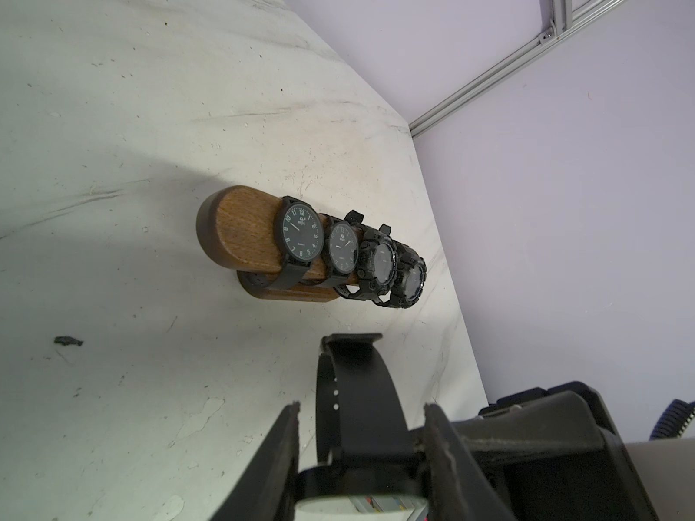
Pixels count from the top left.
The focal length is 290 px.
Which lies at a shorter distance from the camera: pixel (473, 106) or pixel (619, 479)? pixel (619, 479)
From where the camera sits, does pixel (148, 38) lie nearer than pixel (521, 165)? yep
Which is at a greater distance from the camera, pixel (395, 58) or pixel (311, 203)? pixel (395, 58)
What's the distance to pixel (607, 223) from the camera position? 0.576 m
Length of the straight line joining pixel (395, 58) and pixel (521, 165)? 0.375 m
